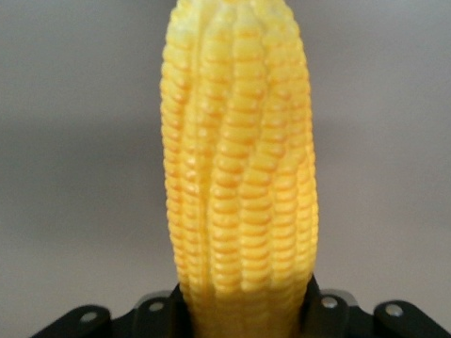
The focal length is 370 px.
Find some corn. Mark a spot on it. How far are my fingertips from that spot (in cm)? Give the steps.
Where the fingertips would meet: at (252, 269), depth ≈ 16.4 cm
Corn: at (237, 106), depth ≈ 9.7 cm
Forward = object depth − fingertip depth = 9.7 − 16.4 = -6.7 cm
Right of the fingertips ≈ 0.1 cm
Down from the fingertips ≈ -6.8 cm
Distance = √(forward² + right² + down²) = √((-6.7)² + 0.1² + (-6.8)²) = 9.5 cm
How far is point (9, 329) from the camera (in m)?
0.400
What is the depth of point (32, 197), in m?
0.308
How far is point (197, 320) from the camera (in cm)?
12.2
